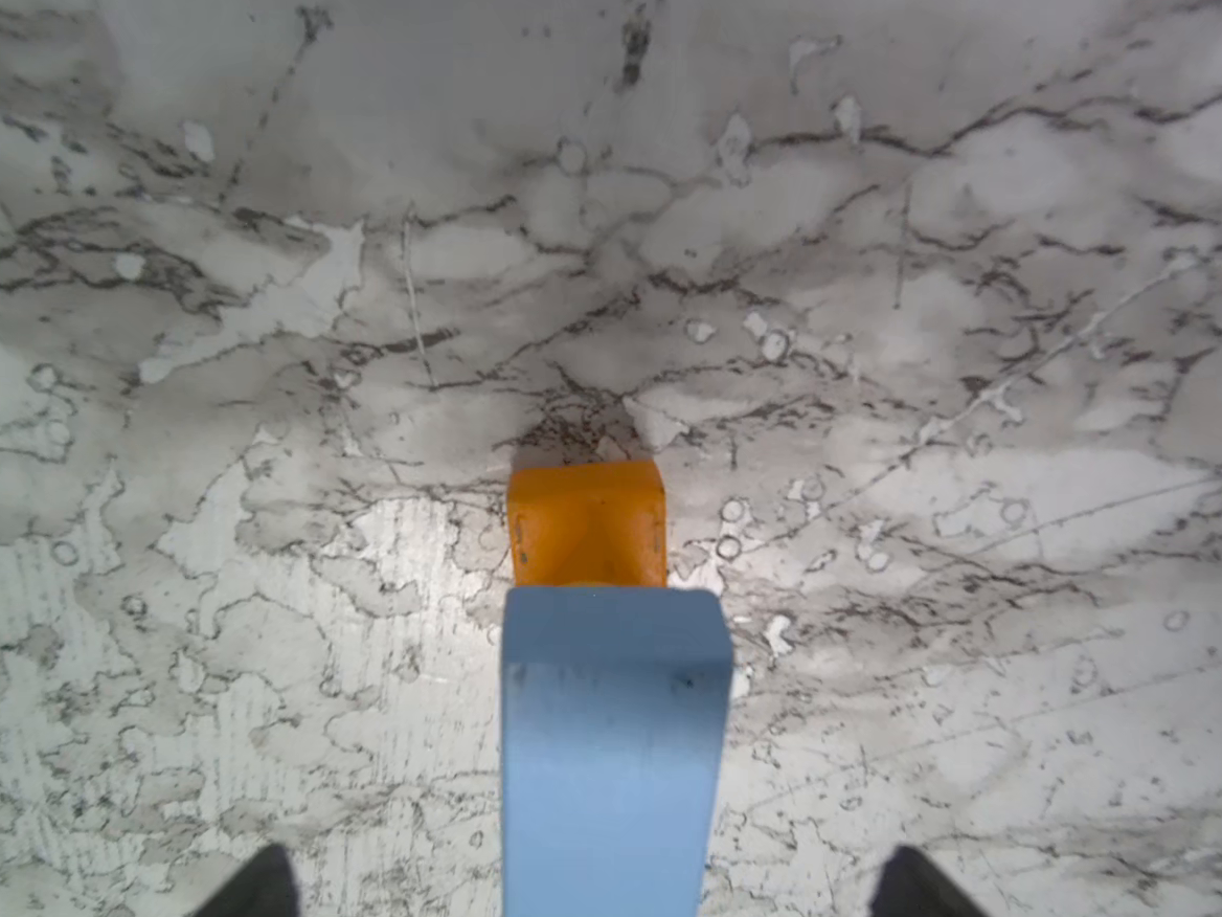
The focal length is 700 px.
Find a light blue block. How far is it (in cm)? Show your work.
Location: (619, 660)
Endpoints: (502, 788), (716, 788)
Size in the image = 716 − 502 = 214 px
True size ≈ 2.8 cm
Depth = focal length × true size / size in the image = 700 × 2.8 / 214 = 9.2 cm
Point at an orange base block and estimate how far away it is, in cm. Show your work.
Location: (585, 515)
Endpoints: (510, 527), (665, 523)
Size in the image = √((665 − 510)² + (527 − 523)²) = 155 px
True size ≈ 2.8 cm
Depth = focal length × true size / size in the image = 700 × 2.8 / 155 = 12.6 cm
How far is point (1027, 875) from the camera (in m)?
0.197
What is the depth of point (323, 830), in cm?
17.6
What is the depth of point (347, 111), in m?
0.111
